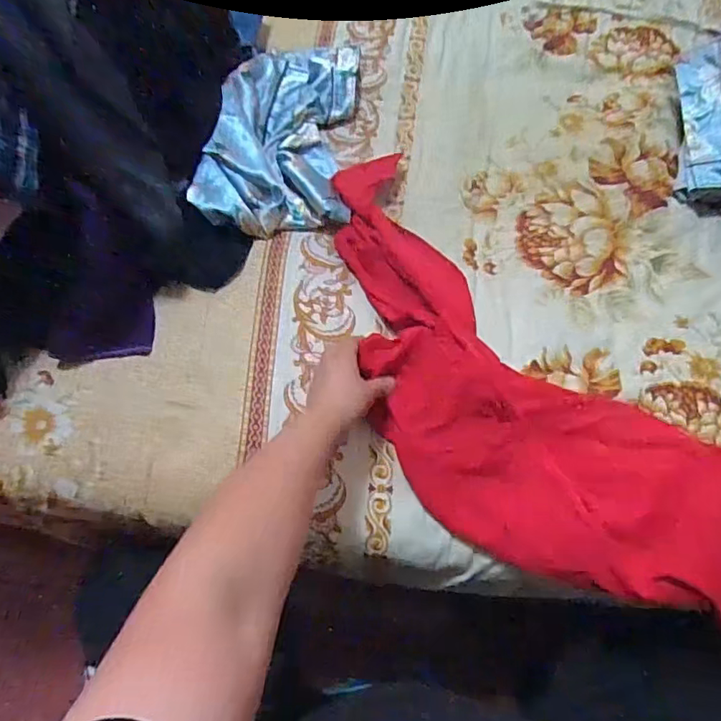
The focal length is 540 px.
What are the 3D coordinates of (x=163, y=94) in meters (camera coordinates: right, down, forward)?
(-0.233, -0.313, 0.638)

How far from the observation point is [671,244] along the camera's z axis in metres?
0.695

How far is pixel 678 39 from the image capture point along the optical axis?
82.2cm

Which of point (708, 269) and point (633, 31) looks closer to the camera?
point (708, 269)

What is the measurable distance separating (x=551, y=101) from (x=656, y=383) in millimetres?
449

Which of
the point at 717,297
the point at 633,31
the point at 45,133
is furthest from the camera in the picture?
the point at 633,31

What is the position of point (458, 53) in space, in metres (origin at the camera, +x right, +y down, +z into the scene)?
(0.149, -0.469, 0.825)

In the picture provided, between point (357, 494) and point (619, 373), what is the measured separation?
329 mm

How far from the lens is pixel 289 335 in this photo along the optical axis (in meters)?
0.625

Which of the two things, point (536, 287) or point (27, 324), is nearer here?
point (27, 324)

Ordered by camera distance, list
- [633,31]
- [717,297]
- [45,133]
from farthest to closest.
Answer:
[633,31] → [717,297] → [45,133]

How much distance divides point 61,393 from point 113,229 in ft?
0.624

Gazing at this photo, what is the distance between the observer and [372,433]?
57.5cm

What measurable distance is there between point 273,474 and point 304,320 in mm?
290

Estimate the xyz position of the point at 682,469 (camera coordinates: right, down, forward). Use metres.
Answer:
(0.295, 0.100, 0.495)

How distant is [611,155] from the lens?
746 millimetres

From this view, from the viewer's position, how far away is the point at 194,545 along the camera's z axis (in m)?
0.321

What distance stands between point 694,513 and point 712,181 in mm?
445

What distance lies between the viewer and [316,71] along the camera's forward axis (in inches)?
30.92

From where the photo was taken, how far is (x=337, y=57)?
80.2cm

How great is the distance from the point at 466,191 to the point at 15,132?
523 mm

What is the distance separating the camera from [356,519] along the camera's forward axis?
0.559 meters

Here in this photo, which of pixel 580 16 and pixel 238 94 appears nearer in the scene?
pixel 238 94
